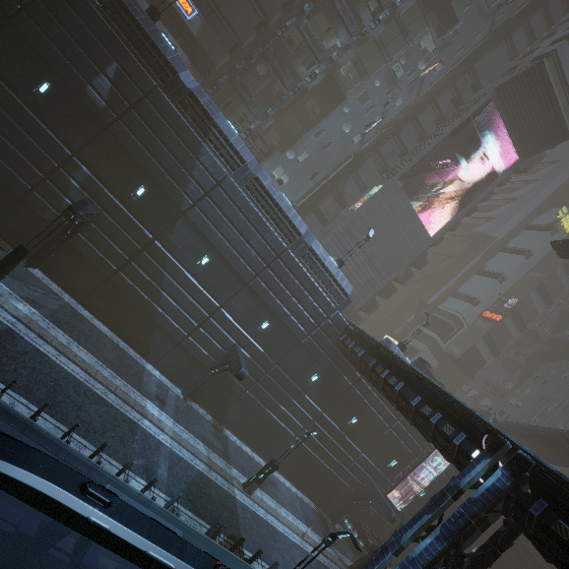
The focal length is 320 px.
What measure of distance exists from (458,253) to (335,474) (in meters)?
52.7

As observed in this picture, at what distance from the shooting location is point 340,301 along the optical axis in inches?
935

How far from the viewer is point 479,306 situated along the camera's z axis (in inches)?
2085

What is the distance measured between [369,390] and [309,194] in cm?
2033

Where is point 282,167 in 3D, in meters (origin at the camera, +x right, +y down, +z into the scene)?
(-0.29, -12.04, 32.21)

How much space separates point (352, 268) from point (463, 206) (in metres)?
16.4

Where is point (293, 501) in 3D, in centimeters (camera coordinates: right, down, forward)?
(67, 1632, 2404)

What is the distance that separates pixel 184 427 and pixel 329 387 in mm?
11399

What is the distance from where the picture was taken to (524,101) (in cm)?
3473

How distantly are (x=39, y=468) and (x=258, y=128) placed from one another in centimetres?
3197

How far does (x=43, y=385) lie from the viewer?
39.8 feet

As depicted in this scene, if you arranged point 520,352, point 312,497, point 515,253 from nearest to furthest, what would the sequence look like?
point 312,497 → point 515,253 → point 520,352

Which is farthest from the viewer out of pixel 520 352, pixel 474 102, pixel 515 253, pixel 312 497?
pixel 520 352

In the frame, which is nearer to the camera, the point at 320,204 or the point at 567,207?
the point at 320,204

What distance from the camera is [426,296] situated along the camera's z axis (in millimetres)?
60262

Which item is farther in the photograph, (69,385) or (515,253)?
(515,253)

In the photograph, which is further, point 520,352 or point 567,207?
point 520,352

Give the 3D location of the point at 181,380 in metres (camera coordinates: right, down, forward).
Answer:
(-7.10, 6.57, 21.57)

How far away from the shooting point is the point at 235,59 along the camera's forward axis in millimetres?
28735

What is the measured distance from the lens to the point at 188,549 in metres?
5.21

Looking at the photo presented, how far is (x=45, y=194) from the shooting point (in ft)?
54.9

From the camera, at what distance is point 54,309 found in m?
16.2

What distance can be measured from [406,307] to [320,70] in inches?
1789
